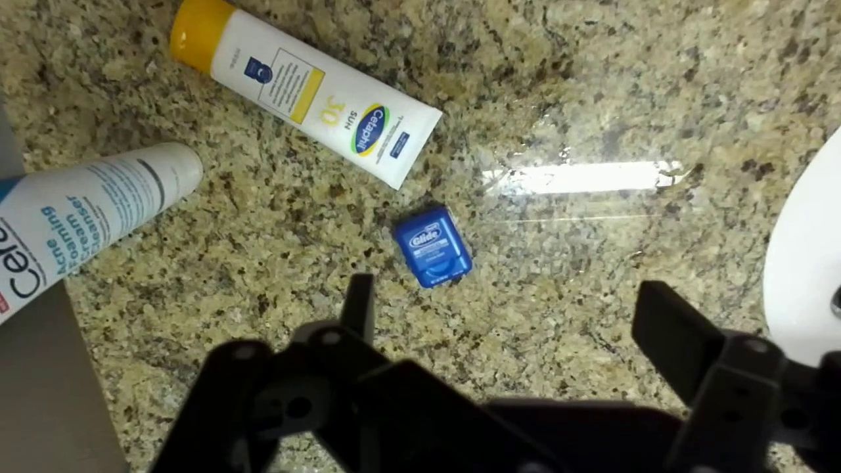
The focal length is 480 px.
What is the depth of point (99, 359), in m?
0.405
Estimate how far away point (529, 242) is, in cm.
34.9
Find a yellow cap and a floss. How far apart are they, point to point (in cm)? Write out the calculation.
Yellow cap: pixel (200, 34), depth ~ 27.9 cm
Floss: pixel (433, 247), depth ~ 33.3 cm
Offset across the image ~ 18.4 cm
Depth offset = 33.3 - 27.9 = 5.4 cm
Straight-line distance = sqrt(offset across the image**2 + depth offset**2) = sqrt(18.4**2 + 5.4**2) = 19.2 cm
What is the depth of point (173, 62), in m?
0.316
